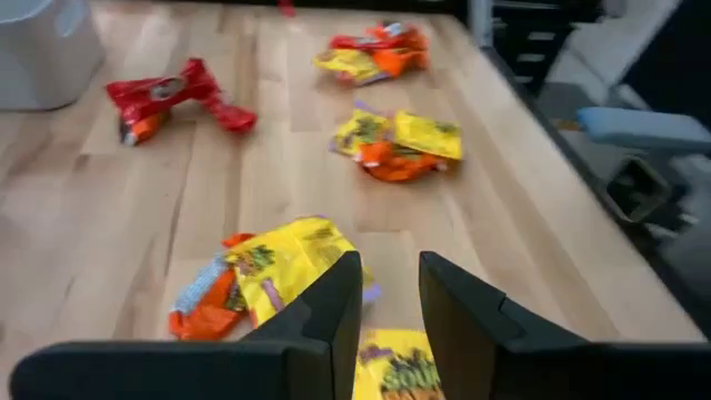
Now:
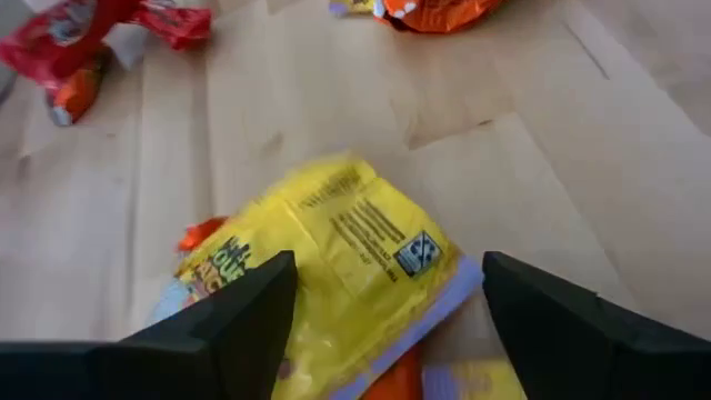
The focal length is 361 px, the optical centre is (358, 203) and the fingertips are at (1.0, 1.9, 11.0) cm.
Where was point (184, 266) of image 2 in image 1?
[230, 253]
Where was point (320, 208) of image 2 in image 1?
[312, 242]
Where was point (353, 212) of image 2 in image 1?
[328, 249]
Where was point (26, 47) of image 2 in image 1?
[129, 92]
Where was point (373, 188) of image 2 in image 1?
[340, 241]
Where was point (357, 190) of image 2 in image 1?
[331, 239]
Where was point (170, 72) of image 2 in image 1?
[216, 140]
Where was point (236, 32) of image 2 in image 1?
[267, 134]
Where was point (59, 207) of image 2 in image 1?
[113, 197]
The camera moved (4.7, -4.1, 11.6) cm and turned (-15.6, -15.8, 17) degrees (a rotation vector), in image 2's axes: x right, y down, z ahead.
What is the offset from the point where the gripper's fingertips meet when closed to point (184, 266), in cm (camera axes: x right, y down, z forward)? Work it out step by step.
Match in image 1: (230, 253)
Lens distortion: small
Without the rotation = (230, 253) rotated by (15.6, 15.8, -17) degrees = (339, 174)
Parallax in x = 339 - 184 = 155 px
Pixels from centre = 339 - 358 = -19 px
Depth = (focal length · move right - pixels from centre · move ahead) / parallax = (361 · 4.7 - (-19) · 11.6) / 155 = (1696.7 - (-220.4)) / 155 = 1917.1 / 155 = 12.4 cm
Right of the camera = (x - centre x) · depth / focal length = (184 - 358) · 12.4 / 361 = -6.0 cm
Down from the camera = (y - centre y) · depth / focal length = (266 - 203) · 12.4 / 361 = 2.2 cm
Offset = (right, down, depth) - fingertips = (-6.0, 2.2, 12.4) - (1.0, 1.9, 11.0) = (-7.0, 0.3, 1.4) cm
Would the fingertips close on that exact spot? no
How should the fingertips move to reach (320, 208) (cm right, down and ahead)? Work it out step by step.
Match in image 1: (312, 242)
Lens distortion: small
Without the rotation = (312, 242) rotated by (15.6, 15.8, -17) degrees = (410, 141)
Parallax in x = 410 - 320 = 90 px
Pixels from centre = 410 - 358 = 52 px
Depth = (focal length · move right - pixels from centre · move ahead) / parallax = (361 · 4.7 - 52 · 11.6) / 90 = (1696.7 - 603.2) / 90 = 1093.5 / 90 = 12.2 cm
Right of the camera = (x - centre x) · depth / focal length = (320 - 358) · 12.2 / 361 = -1.3 cm
Down from the camera = (y - centre y) · depth / focal length = (208 - 203) · 12.2 / 361 = 0.2 cm
Offset = (right, down, depth) - fingertips = (-1.3, 0.2, 12.2) - (1.0, 1.9, 11.0) = (-2.3, -1.7, 1.2) cm
Would the fingertips close on that exact spot? no
